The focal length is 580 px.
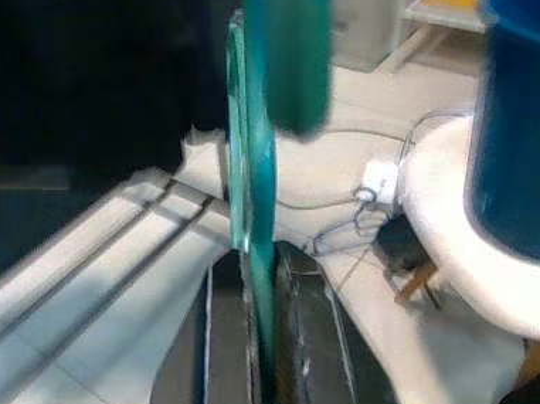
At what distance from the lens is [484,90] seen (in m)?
0.77

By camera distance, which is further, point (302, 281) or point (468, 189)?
point (468, 189)

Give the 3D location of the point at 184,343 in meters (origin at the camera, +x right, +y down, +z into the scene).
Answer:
(-0.012, 0.020, 0.082)

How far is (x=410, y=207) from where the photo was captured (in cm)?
87.7

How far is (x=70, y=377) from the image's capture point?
1041 mm

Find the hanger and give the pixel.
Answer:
[260,129]

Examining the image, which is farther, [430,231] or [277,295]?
[430,231]

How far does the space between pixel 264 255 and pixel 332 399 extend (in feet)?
0.09

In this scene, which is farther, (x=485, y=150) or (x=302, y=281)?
(x=485, y=150)

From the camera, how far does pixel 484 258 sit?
784 millimetres

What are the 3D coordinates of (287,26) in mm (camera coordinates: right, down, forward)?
(2, -19, 63)

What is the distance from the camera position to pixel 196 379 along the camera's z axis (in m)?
0.07

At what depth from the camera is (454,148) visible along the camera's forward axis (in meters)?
0.92

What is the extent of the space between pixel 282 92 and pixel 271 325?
3.7 centimetres

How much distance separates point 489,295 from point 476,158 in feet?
0.60

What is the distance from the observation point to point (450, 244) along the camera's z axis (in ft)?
2.65

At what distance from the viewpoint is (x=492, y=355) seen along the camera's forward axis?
1.06 meters

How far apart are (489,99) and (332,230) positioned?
2.010 feet
